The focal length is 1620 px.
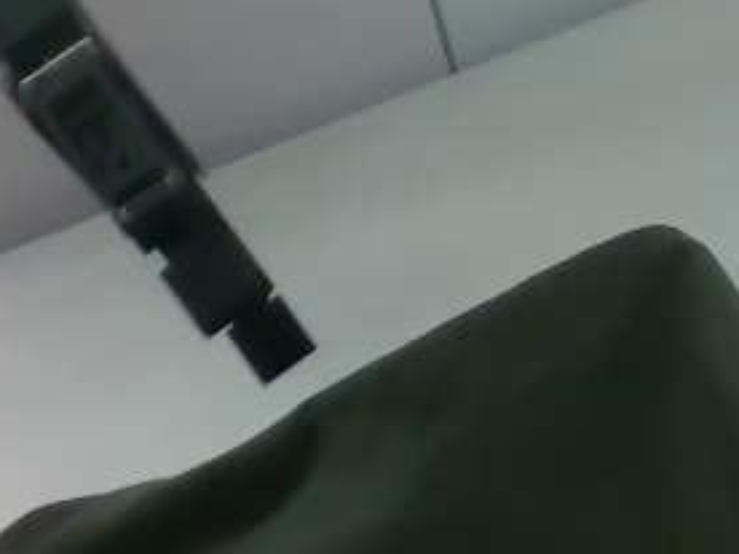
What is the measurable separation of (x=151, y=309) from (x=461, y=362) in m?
0.220

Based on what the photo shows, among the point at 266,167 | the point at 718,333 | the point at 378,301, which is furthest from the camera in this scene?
the point at 266,167

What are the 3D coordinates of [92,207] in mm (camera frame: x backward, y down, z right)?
(-864, -36, -142)

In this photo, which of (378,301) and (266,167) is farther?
(266,167)

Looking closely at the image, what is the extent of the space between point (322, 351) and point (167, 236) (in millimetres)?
202

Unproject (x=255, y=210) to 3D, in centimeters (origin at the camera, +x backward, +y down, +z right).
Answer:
(-78.3, -3.2, -5.4)

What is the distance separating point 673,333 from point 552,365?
0.040 metres

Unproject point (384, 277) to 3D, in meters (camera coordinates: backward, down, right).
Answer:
(-0.671, 0.000, 0.006)

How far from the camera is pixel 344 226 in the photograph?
0.734 metres

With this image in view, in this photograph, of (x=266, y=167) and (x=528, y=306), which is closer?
(x=528, y=306)

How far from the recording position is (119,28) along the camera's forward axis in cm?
83.9

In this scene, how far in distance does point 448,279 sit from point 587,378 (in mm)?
151

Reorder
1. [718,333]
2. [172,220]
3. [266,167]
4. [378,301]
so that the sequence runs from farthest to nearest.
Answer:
[266,167] → [378,301] → [718,333] → [172,220]

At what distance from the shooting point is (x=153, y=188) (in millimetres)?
427

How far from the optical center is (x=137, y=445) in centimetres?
60.8

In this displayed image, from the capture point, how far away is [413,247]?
68.9cm

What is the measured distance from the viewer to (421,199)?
2.412 ft

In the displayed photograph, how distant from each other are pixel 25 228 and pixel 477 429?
0.417 metres

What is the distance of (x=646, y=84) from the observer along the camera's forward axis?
2.544 feet

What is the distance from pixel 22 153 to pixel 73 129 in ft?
1.442

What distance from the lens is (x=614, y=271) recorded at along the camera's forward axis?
0.551 m

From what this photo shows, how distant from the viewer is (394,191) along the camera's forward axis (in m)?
0.751
